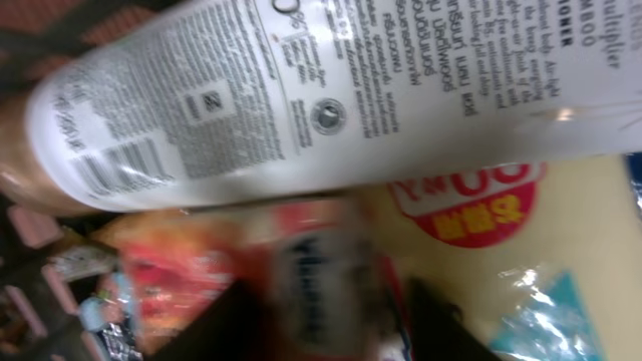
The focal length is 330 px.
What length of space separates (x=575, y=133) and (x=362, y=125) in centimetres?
4.5

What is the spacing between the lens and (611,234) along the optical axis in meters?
0.074

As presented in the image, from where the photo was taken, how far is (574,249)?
0.251 feet

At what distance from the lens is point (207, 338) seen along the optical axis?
0.241 ft

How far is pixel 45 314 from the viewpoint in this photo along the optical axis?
0.138 metres

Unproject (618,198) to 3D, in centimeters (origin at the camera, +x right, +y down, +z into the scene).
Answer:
(6.7, 0.4, 7.3)

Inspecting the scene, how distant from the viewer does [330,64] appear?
0.237 feet

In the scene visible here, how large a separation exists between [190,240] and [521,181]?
8.5cm

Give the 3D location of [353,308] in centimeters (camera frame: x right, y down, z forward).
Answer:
(0.7, 3.0, 7.7)

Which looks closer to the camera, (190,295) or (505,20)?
(505,20)

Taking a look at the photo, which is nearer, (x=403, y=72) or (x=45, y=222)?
(x=403, y=72)

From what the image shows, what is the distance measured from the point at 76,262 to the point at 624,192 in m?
0.180

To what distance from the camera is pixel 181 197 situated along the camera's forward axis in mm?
91

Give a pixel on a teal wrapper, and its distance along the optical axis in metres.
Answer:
[562,321], 0.080 metres

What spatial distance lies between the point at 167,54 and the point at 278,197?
0.145ft

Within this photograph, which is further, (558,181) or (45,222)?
(45,222)

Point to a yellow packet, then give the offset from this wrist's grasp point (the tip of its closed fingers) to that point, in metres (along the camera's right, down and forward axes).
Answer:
(502, 252), offset (0.045, -0.016, -0.015)

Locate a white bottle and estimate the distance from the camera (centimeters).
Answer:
(331, 91), 7.4 centimeters

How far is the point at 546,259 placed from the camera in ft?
0.257

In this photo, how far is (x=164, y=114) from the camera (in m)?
0.083
